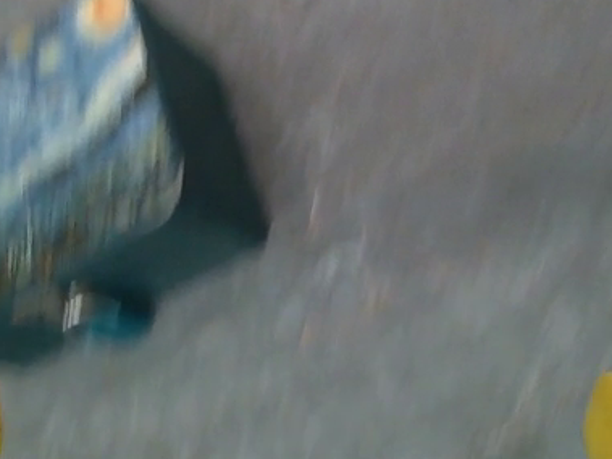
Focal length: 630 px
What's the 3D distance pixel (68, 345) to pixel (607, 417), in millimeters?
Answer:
Looks like 282 mm.
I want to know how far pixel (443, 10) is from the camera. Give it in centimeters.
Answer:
Somewhere near 28.8 cm.
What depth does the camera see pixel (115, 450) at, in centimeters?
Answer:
It's 30.1 cm away.
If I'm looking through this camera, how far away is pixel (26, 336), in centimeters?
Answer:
28.9 cm, roughly.
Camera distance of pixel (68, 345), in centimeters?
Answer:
32.1 cm or so.
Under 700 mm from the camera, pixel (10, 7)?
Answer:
yes
